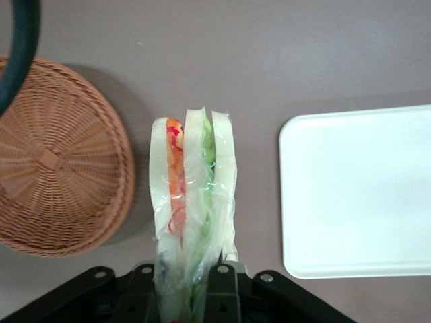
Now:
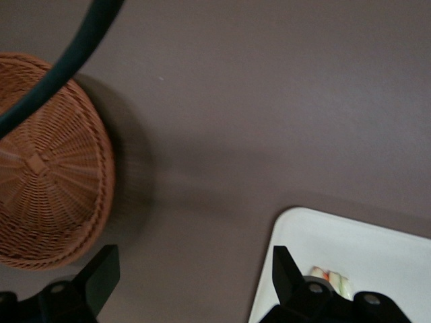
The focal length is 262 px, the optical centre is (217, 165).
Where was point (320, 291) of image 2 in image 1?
on the gripper
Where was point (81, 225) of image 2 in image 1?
[110, 202]
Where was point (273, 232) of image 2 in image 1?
[280, 147]
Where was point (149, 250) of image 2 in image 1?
hidden
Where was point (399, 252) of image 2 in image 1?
[387, 127]
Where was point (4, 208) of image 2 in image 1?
[32, 213]
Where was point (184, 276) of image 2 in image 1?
hidden
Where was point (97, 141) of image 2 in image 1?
[105, 112]
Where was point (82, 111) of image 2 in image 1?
[81, 89]
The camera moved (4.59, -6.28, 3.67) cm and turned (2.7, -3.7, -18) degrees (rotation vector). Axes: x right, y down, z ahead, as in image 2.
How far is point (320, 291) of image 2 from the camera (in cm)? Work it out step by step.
In image 1: it moves with the camera, so can't triangulate
Depth by eye ~ 10.1 cm
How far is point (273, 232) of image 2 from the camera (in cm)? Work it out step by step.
In image 1: (280, 147)
Lens distortion: small
Without the rotation = (280, 147) rotated by (-2.7, 3.7, 18) degrees = (299, 182)
Shift in y = 182 - 232 = -50 px
Pixels from centre = 182 - 165 = 17 px
Depth = (focal length * move down - pixels from centre * move ahead) / shift = (262 * (-6.28) - 17 * 3.67) / (-50) = (-1645.36 - 62.39) / (-50) = -1707.75 / (-50) = 34.2 cm
